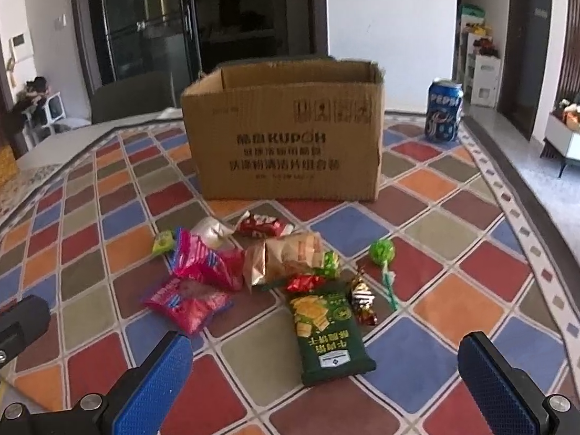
Using a depth slice that isolates whichever of the green lollipop at (383, 250) and the Pepsi can at (444, 94) is nearer, would the slice contain the Pepsi can at (444, 94)?
Answer:
no
Suppose a drawer is sized exactly for the cardboard box at (289, 127). Could the Pepsi can at (444, 94) go in it?
Answer:
yes
In a vertically flipped version of this photo, is the Pepsi can at (444, 94) on the right or left?
Answer:
right
Would the Pepsi can at (444, 94) have to move rightward in the picture to reach its centre?
Answer:
no
When sorting by increasing size, is it an error if the green cracker packet at (330, 340) comes later than the cardboard box at (289, 127)?
Answer:
yes
